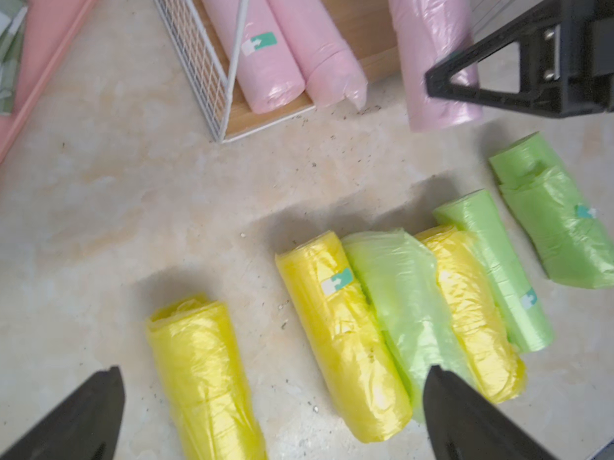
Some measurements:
[INFO] the yellow roll seen at (x=363, y=378) aperture needed: 4.8 cm.
[INFO] the yellow roll seen at (x=363, y=378) distance from lens: 22.6 cm.
[INFO] the green roll seen at (x=580, y=257) z-depth: 30.0 cm.
